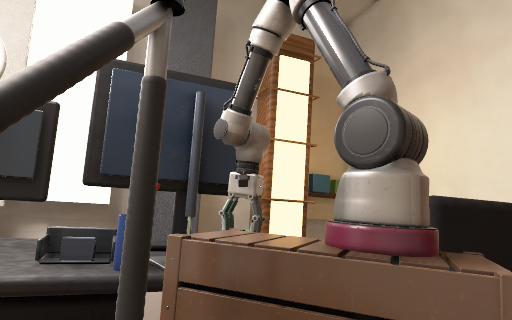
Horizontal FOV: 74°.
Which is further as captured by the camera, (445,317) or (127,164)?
(127,164)

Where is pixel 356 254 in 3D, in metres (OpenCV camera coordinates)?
(0.147, 0.138, 0.501)

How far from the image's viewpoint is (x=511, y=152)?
178.1cm

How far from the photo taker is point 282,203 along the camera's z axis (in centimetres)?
227.4

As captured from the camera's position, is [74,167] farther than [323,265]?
Yes

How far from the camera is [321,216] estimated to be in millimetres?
2896

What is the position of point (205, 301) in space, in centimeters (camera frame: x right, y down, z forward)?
(-7.9, 22.2, 53.8)

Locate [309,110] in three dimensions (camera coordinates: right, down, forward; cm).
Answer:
(38.1, -35.3, 244.4)

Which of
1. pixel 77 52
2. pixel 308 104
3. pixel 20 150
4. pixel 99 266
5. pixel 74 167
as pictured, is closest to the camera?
pixel 77 52

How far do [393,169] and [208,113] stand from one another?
85.0cm

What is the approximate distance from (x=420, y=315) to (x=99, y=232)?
860 mm

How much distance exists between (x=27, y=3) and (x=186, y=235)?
2.250 meters

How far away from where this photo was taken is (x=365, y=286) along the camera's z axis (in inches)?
17.83

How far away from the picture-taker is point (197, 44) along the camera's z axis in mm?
2450

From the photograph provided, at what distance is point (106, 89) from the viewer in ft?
3.762

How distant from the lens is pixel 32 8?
6.882ft

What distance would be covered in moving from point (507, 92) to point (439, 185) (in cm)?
64.1

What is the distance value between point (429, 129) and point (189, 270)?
2.159 meters

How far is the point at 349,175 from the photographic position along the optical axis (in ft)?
1.818

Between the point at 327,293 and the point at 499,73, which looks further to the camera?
the point at 499,73

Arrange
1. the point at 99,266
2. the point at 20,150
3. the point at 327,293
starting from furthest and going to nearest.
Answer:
the point at 20,150
the point at 99,266
the point at 327,293

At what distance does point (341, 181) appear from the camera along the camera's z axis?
0.571 m

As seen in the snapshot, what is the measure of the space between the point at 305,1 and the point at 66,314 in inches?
35.46
